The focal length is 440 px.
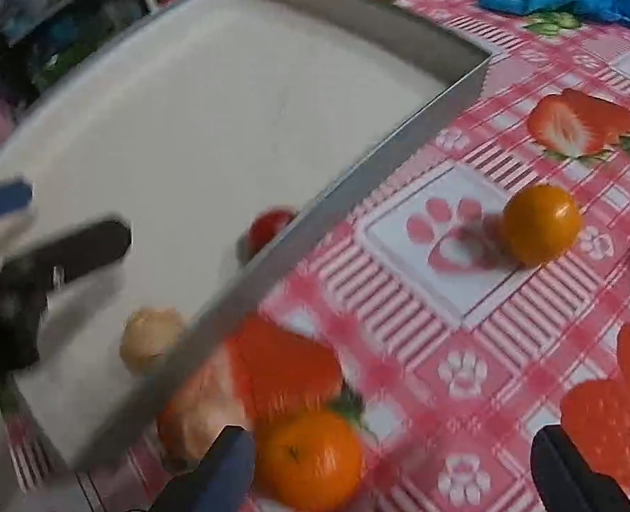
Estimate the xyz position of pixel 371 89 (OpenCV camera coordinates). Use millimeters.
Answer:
(30, -101, 246)

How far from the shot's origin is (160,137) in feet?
0.813

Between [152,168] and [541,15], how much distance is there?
0.337 meters

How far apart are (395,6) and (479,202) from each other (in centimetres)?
14.5

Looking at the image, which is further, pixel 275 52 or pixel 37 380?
pixel 275 52

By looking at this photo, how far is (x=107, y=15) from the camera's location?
117.8 centimetres

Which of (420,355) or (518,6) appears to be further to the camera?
(518,6)

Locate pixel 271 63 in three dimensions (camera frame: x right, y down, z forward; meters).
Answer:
(-0.032, -0.126, 0.265)

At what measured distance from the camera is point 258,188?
224mm

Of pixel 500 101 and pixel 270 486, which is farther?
pixel 500 101

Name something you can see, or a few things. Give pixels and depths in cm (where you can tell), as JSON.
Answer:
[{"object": "tray", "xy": [452, 78]}, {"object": "mandarin", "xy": [311, 459], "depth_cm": 12.6}]

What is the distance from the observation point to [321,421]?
0.449ft

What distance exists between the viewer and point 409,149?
213 millimetres

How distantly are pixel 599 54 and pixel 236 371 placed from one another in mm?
339

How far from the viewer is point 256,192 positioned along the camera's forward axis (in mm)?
223

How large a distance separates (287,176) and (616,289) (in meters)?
0.171

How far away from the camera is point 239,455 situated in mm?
100

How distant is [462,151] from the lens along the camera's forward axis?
22.1 cm
